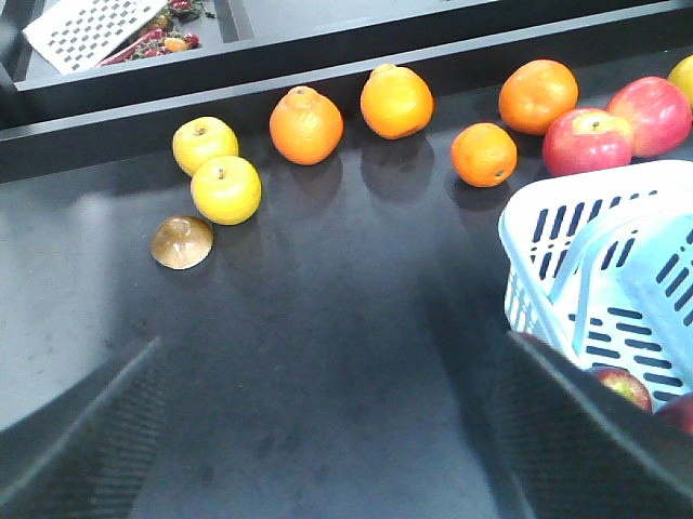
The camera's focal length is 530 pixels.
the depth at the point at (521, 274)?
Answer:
Approximately 41.7 cm.
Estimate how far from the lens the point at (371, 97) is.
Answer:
Its depth is about 68.0 cm.
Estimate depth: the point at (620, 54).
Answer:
Estimated at 80.1 cm.
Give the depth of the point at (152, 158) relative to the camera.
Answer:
Roughly 74.9 cm from the viewpoint.
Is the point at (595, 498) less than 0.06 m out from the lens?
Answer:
nope
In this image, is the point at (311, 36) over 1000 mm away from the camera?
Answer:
nope
